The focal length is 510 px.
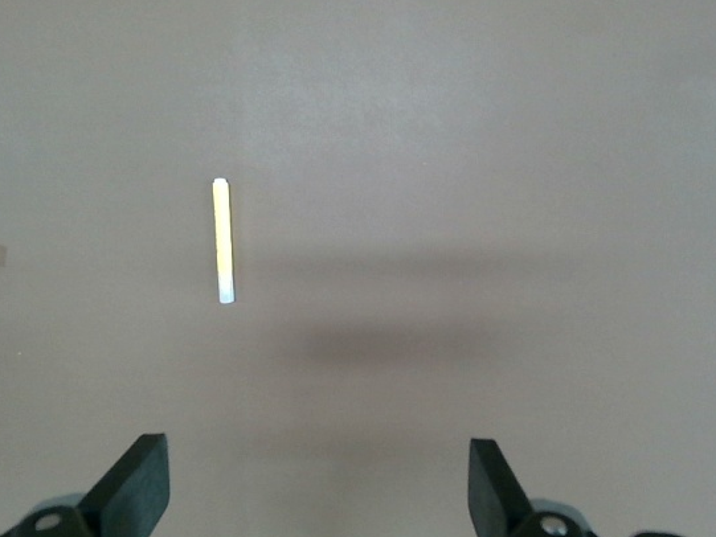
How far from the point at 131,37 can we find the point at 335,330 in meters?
0.369

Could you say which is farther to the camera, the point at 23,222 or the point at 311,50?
the point at 23,222

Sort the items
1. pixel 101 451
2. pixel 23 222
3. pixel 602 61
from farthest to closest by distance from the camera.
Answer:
pixel 101 451
pixel 23 222
pixel 602 61

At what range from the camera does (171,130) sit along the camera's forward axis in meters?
0.529

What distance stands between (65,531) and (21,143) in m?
0.552

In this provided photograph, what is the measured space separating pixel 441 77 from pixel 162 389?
1.501 ft

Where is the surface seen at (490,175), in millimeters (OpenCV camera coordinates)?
(139, -98, 535)

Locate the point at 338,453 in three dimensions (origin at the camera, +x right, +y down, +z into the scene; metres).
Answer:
(-0.023, 0.214, 0.595)

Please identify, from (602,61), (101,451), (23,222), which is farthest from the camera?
(101,451)

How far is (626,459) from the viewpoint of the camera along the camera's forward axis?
1.949 ft

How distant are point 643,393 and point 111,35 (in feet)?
2.267

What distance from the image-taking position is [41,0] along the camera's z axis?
1.659 feet

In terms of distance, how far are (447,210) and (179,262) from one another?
0.966 feet

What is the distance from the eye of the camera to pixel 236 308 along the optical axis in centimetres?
56.4

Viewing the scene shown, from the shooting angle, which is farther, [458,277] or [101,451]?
[101,451]

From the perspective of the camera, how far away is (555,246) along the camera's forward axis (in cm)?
54.9

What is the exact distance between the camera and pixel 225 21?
0.509 m

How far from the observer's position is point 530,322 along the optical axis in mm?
564

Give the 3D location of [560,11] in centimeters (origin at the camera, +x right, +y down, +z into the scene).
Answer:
(20.2, -25.7, 50.5)

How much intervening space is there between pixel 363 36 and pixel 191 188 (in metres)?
0.237

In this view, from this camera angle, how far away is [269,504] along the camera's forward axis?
60.8 centimetres

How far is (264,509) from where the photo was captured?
2.000 feet
